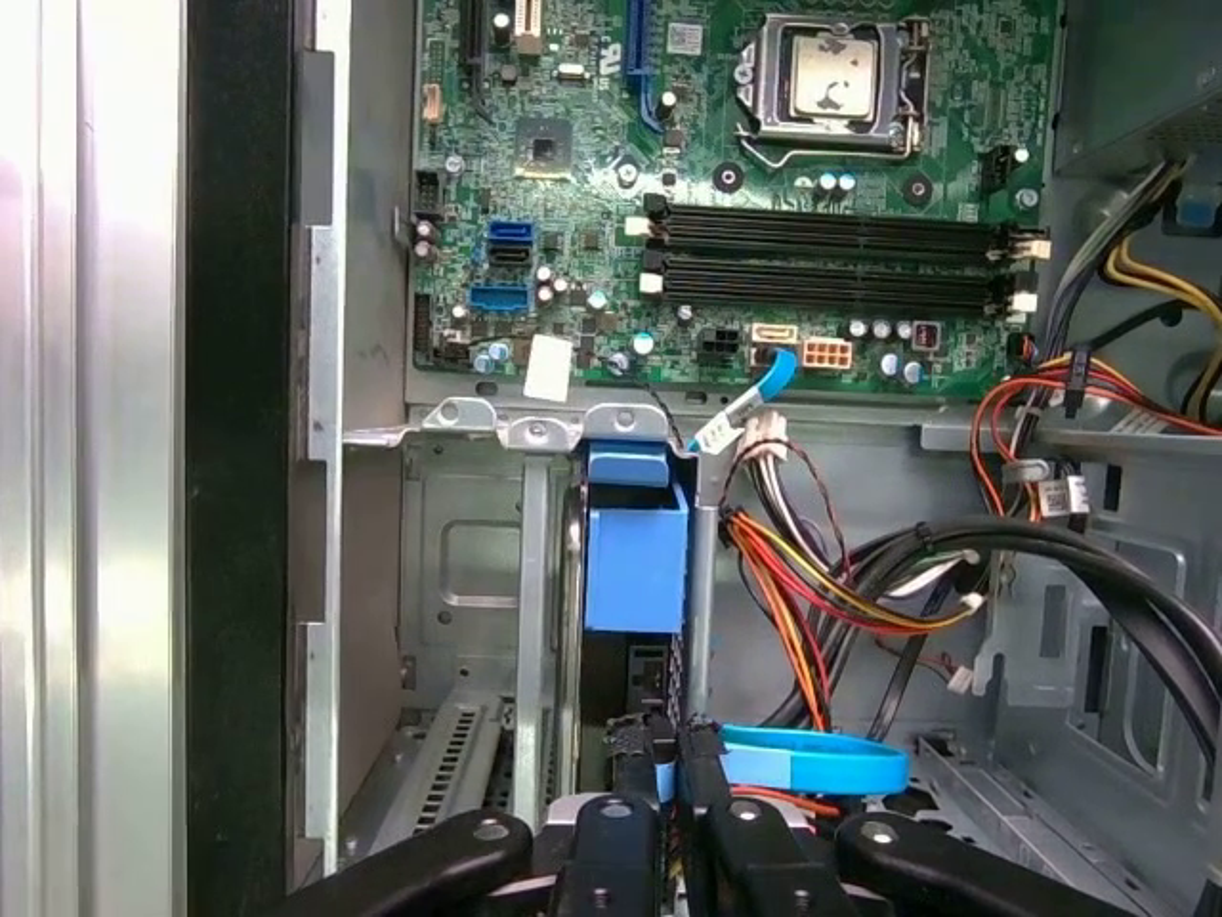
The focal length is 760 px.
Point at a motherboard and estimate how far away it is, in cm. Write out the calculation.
Location: (680, 190)
Endpoints: (415, 178), (1039, 200)
Apparent size = √((1039 − 415)² + (200 − 178)²) = 624 px
Physical size ≈ 24.5 cm
Distance from the camera = focal length × physical size / apparent size = 760 × 24.5 / 624 = 29.8 cm
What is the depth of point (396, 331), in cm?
28.5
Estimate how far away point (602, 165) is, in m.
0.294
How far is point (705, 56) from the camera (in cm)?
29.3
